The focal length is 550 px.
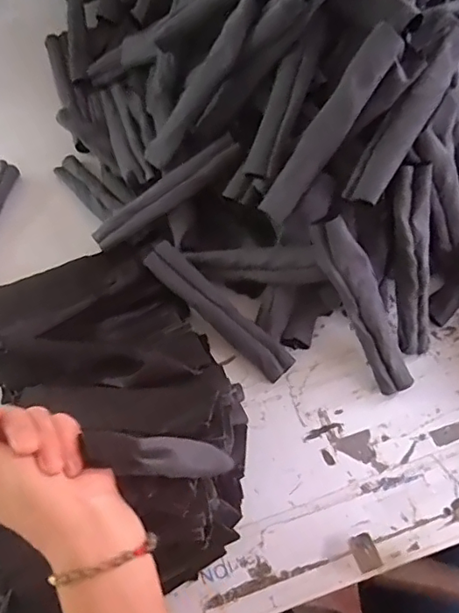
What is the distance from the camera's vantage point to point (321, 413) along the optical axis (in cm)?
56.1

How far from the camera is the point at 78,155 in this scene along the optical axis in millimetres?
729

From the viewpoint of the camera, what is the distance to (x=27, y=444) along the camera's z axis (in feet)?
1.118

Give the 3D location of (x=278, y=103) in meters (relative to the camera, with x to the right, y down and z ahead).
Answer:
(0.048, -0.196, 0.561)

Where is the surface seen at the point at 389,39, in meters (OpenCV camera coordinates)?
(0.136, -0.226, 0.500)

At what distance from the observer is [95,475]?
1.140 ft

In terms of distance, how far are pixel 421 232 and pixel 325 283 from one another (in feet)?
0.344

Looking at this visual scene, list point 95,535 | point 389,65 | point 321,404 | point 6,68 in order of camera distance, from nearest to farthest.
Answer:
point 95,535
point 389,65
point 321,404
point 6,68

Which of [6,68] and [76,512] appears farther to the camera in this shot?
[6,68]

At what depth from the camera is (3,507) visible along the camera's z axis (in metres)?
0.334

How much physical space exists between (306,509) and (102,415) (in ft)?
0.706

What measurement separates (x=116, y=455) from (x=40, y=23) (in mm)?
695

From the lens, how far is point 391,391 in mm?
563

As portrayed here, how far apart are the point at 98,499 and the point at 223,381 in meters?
0.198

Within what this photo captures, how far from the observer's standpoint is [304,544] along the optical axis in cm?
50.1

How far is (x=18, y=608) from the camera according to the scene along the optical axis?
413 mm

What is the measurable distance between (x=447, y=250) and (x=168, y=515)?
1.300ft

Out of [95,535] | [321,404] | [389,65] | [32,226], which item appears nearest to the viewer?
[95,535]

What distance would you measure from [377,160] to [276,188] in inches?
3.80

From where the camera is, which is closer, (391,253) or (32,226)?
(391,253)

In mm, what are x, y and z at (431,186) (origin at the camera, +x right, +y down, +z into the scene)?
(194, -114, 550)

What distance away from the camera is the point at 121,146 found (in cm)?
67.6

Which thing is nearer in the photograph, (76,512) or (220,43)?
(76,512)
